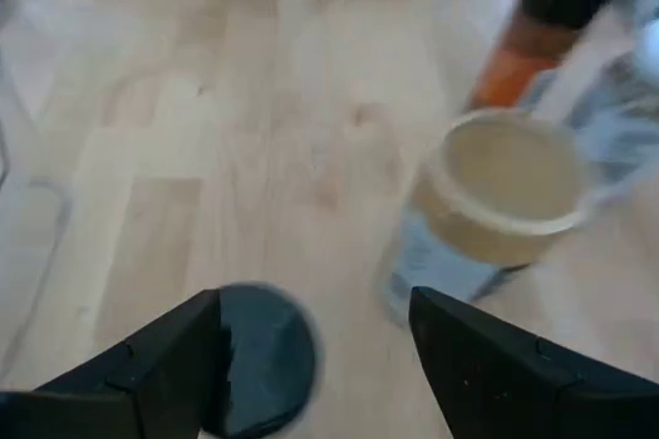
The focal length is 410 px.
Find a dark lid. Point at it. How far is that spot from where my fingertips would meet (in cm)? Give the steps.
Where the fingertips would meet: pixel (312, 301), depth ≈ 11.0 cm
Dark lid: pixel (265, 359), depth ≈ 10.8 cm
Ahead = object depth - fingertip depth = 10.8 - 11.0 = -0.2 cm
Right of the fingertips ≈ -1.3 cm
Down from the fingertips ≈ 1.5 cm
Distance = √(ahead² + right² + down²) = √((-0.2)² + (-1.3)² + 1.5²) = 2.0 cm
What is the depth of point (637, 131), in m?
0.21
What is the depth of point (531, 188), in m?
0.15
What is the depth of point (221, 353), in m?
0.11
